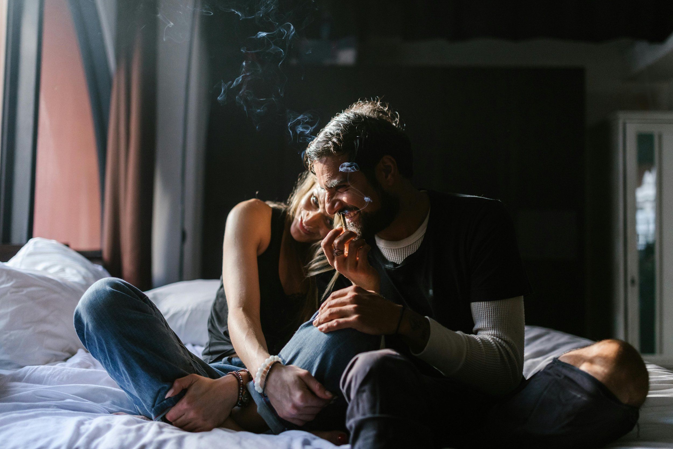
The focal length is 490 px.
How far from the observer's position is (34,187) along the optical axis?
95.2 inches

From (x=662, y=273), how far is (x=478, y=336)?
113 inches

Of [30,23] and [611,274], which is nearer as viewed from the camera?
[30,23]

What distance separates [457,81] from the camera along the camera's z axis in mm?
3242

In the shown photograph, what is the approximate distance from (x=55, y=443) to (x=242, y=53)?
2.19 m

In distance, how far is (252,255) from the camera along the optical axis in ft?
4.53

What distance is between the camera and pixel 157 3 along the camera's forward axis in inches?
94.0

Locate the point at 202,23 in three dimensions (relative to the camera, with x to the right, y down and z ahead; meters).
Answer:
(-0.81, -1.22, 2.96)

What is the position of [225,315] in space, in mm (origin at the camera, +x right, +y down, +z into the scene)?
(-322, 265, 1417)

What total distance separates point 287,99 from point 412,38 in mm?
890

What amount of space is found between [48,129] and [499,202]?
239 cm

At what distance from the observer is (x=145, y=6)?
2.50 metres

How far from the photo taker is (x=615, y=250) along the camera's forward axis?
10.8ft

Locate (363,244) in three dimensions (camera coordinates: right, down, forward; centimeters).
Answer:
(7, 5, 125)

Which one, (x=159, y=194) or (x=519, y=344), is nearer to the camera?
(x=519, y=344)

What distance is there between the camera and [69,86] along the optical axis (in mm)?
2681

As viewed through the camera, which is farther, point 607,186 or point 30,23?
point 607,186

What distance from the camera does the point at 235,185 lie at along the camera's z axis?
10.6 feet

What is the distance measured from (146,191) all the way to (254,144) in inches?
36.3

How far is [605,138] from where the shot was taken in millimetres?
3452

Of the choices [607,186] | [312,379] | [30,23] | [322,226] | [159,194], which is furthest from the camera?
[607,186]

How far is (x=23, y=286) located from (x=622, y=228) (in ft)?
11.0

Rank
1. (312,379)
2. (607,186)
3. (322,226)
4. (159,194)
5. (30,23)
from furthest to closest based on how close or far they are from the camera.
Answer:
(607,186)
(159,194)
(30,23)
(322,226)
(312,379)
